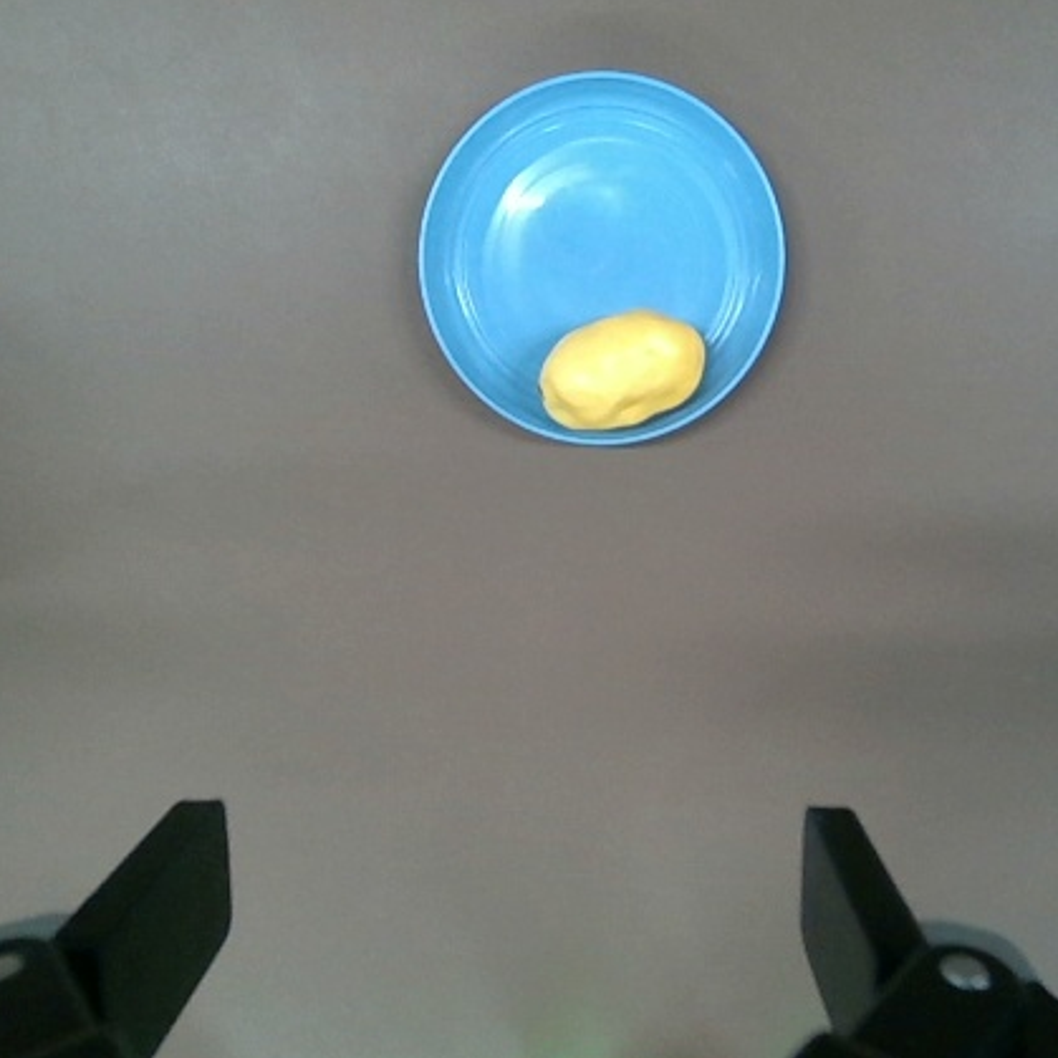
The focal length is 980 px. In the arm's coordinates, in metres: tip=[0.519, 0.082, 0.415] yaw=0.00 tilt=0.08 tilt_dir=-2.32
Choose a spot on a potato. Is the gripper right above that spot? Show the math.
Potato: at (624, 367)
Where the gripper would land: (601, 452)
Offset right in the picture ≈ 0.015 m
Offset up in the picture ≈ 0.053 m
Picture right, in the arm's axes = (cos(yaw), sin(yaw)) = (cos(0.00), sin(0.00)) = (1.000, 0.000)
Picture up, in the arm's axes = (-sin(yaw), cos(yaw)) = (0.000, 1.000)
Move = offset right * picture right + offset up * picture up = 0.015 * (1.000, 0.000) + 0.053 * (0.000, 1.000) = (0.015, 0.053) m
Target = tip + move = (0.519, 0.082) + (0.015, 0.053) = (0.534, 0.135) m
Length of the move = sqrt(0.015^2 + 0.053^2) = 0.055 m
Lined up (within 0.02 m)? 0.055 >= 0.02, so no
